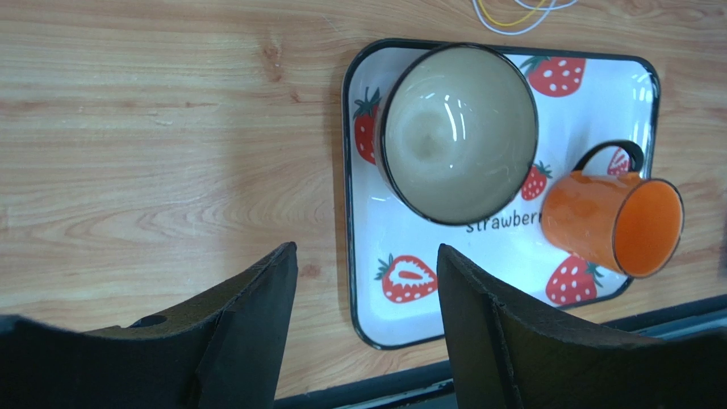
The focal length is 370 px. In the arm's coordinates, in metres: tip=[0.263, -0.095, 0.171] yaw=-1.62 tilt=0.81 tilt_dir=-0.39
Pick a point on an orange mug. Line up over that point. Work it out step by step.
Orange mug: at (611, 215)
Where the gripper would land: (301, 206)
Offset right in the image ~ 0.245 m
Offset up in the image ~ -0.004 m
Image right, in the arm's axes = (cos(yaw), sin(yaw)) = (cos(-1.62), sin(-1.62)) = (-0.049, -0.999)
Image up, in the arm's axes = (-sin(yaw), cos(yaw)) = (0.999, -0.049)
Move = offset right * image right + offset up * image up = 0.245 * (-0.049, -0.999) + (-0.004) * (0.999, -0.049) = (-0.016, -0.245) m
Target = tip + move = (0.263, -0.095) + (-0.016, -0.245) = (0.247, -0.340) m
Distance to move = sqrt((-0.016)**2 + (-0.245)**2) = 0.246 m
Already lined up (within 0.02 m)? 0.246 >= 0.02, so no
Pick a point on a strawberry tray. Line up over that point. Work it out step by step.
Strawberry tray: at (594, 88)
Where the gripper would land: (301, 206)
Offset right in the image ~ 0.302 m
Offset up in the image ~ 0.116 m
Image right, in the arm's axes = (cos(yaw), sin(yaw)) = (cos(-1.62), sin(-1.62)) = (-0.049, -0.999)
Image up, in the arm's axes = (-sin(yaw), cos(yaw)) = (0.999, -0.049)
Move = offset right * image right + offset up * image up = 0.302 * (-0.049, -0.999) + 0.116 * (0.999, -0.049) = (0.101, -0.307) m
Target = tip + move = (0.263, -0.095) + (0.101, -0.307) = (0.364, -0.402) m
Distance to move = sqrt(0.101**2 + (-0.307)**2) = 0.323 m
Already lined up (within 0.02 m)? 0.323 >= 0.02, so no
